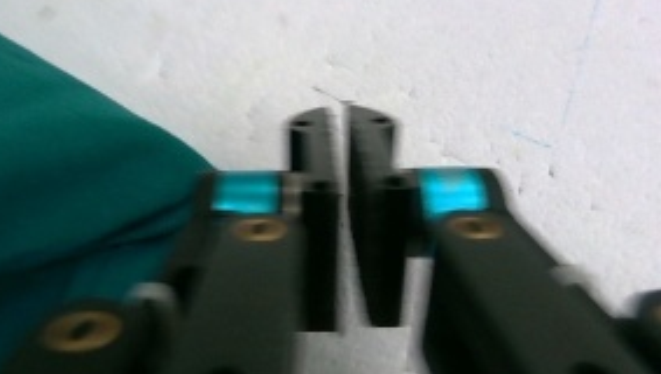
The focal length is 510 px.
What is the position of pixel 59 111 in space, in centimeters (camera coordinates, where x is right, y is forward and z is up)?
(-5.0, 9.0, 1.4)

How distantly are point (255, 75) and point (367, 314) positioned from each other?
0.079 meters

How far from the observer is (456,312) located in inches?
2.71

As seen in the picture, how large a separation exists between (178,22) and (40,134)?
7.7cm

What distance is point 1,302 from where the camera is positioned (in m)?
0.090

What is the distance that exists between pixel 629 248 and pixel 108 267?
122mm

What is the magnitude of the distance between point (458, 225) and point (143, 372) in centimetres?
4.8

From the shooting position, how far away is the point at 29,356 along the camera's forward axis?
5.3 centimetres

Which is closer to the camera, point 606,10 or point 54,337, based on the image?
point 54,337

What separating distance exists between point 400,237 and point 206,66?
0.279ft

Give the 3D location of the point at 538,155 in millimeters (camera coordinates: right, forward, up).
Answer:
(56, 141, 9)

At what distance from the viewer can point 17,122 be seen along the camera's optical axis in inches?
3.34

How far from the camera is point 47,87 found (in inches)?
3.63

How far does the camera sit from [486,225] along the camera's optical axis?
7.7cm

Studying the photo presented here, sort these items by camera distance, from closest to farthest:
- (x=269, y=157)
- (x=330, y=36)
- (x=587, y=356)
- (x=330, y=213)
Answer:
(x=587, y=356) → (x=330, y=213) → (x=269, y=157) → (x=330, y=36)

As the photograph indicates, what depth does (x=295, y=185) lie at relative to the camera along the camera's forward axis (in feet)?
0.286

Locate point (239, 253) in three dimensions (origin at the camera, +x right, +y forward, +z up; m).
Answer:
(-0.013, 0.069, -0.009)

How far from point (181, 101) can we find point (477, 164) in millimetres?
82

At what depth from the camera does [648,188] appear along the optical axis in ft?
0.457

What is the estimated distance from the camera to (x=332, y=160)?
0.307ft

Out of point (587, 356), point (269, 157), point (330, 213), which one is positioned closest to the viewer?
point (587, 356)

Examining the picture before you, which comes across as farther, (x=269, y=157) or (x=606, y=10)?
(x=606, y=10)

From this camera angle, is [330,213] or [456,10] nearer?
[330,213]
